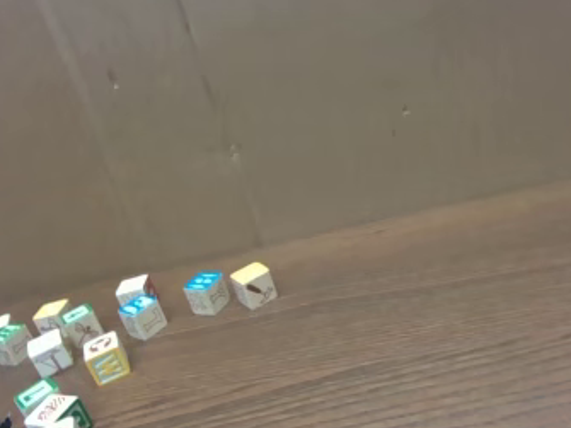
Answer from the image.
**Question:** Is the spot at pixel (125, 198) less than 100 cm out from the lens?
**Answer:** yep

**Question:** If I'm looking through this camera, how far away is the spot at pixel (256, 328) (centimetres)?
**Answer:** 49.2 cm

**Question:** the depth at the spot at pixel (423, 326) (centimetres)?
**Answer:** 41.9 cm

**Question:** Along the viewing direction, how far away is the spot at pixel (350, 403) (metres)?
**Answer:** 0.367 m

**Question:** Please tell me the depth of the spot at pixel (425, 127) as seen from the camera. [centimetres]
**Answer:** 58.1 cm

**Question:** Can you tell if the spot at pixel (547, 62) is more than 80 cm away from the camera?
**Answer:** nope

